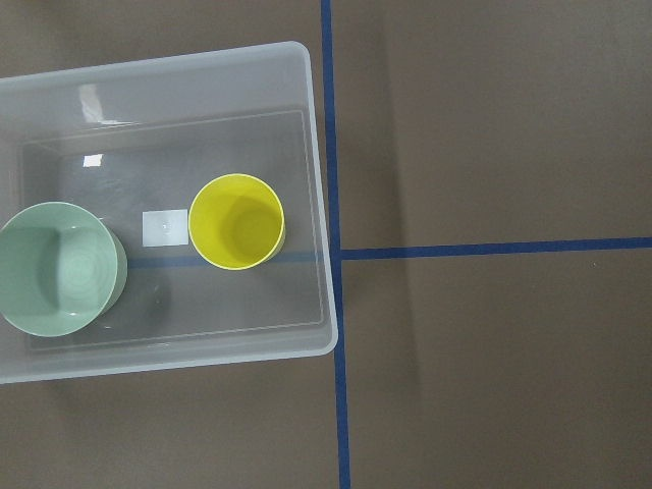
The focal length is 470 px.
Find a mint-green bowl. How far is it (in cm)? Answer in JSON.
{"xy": [62, 259], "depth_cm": 46.0}
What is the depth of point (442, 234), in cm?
44.6
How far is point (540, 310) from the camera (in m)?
0.435
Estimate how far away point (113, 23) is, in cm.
48.2
